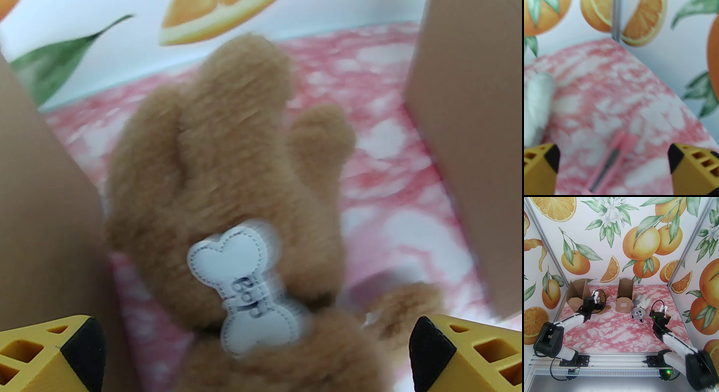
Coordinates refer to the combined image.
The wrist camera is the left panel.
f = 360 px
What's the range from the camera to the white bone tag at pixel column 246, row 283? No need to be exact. 13 centimeters
